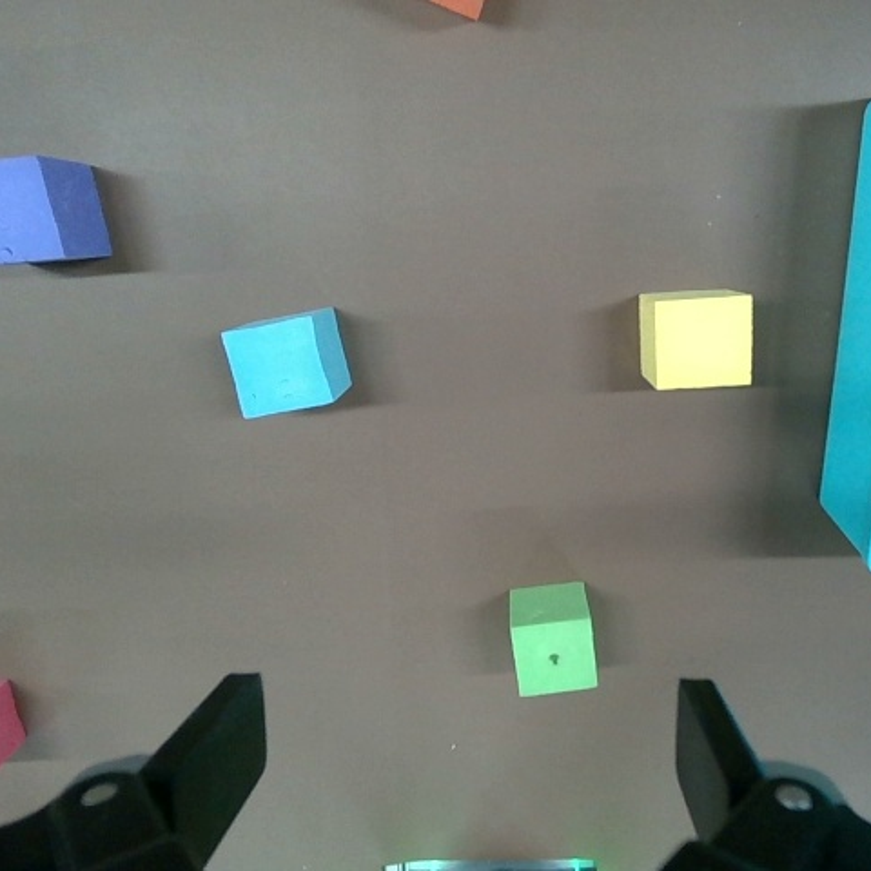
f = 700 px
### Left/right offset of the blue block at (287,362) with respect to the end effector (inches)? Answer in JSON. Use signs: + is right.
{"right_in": -5.5}

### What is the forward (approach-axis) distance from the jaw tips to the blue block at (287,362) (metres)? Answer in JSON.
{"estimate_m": 0.307}

